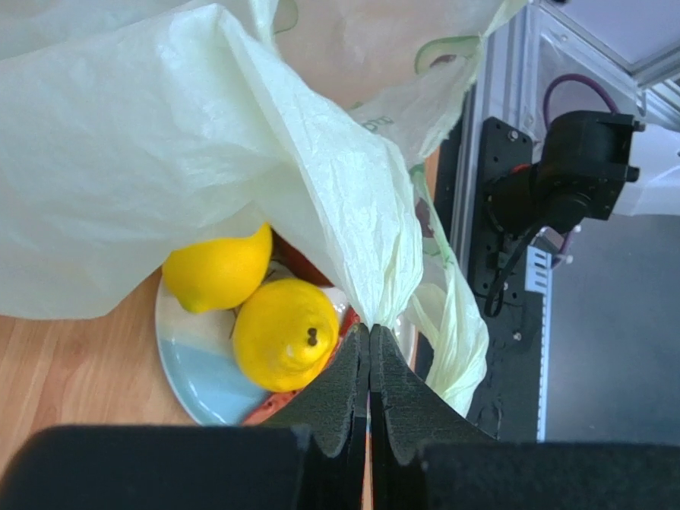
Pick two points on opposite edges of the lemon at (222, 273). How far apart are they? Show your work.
Physical size ~ 6.6 cm
Edges: (167, 289), (270, 260)
Size in pixels = sqrt((270 - 167)**2 + (289 - 260)**2) = 107 px
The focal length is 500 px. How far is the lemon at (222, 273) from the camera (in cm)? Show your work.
Depth = focal length * physical size / size in pixels = 500 * 6.6 / 107 = 30.8 cm
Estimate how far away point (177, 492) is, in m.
0.031
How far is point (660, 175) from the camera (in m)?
0.376
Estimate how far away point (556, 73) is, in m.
0.619
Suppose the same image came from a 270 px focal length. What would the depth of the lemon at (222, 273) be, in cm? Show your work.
Depth = focal length * physical size / size in pixels = 270 * 6.6 / 107 = 16.7 cm
